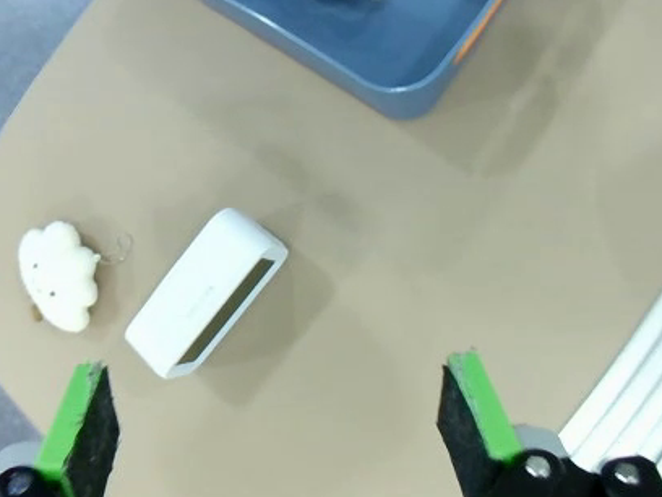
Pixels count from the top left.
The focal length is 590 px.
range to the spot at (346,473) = 18.1 inches
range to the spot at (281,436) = 18.6 inches
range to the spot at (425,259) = 18.2 inches
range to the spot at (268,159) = 19.4 inches
